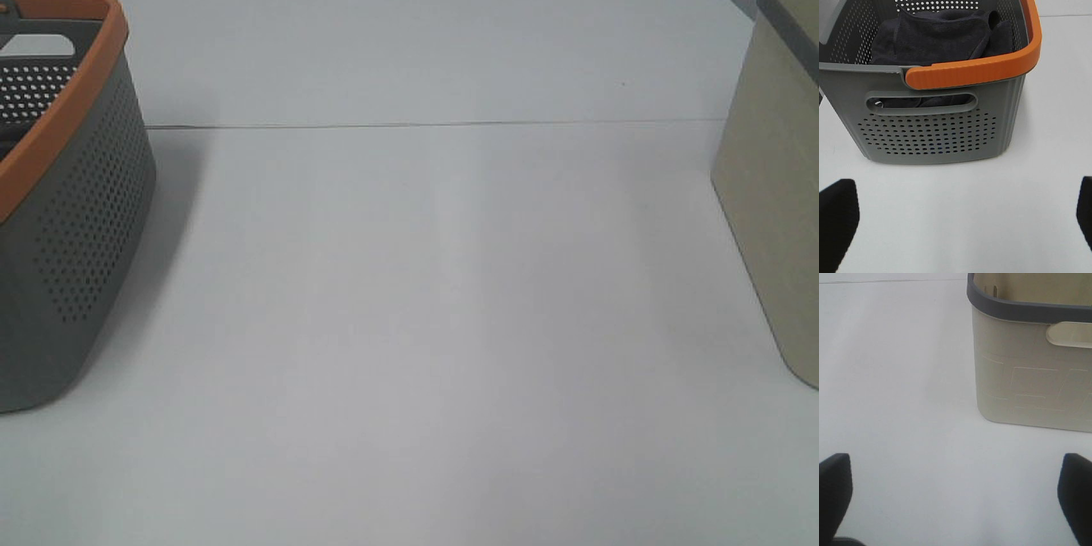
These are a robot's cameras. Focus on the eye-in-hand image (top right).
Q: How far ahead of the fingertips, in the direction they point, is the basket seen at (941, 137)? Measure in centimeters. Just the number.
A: 22.5
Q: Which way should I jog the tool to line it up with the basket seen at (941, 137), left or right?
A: left
